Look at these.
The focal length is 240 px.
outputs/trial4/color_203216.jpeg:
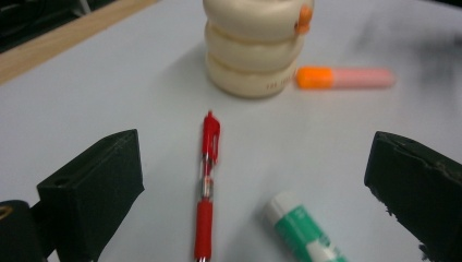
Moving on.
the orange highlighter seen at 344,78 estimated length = 0.118 metres
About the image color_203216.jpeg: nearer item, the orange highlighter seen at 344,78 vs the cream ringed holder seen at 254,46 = the cream ringed holder
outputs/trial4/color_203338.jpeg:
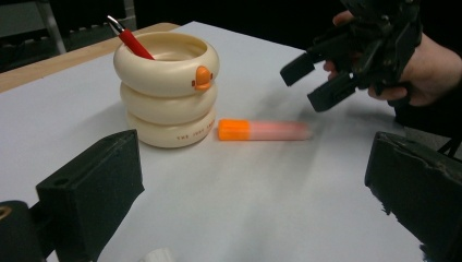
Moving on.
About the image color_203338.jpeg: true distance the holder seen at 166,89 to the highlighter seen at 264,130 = 0.128 metres
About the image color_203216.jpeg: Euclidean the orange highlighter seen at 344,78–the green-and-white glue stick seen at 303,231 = 0.193 metres
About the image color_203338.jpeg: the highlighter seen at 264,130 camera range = 0.285 metres
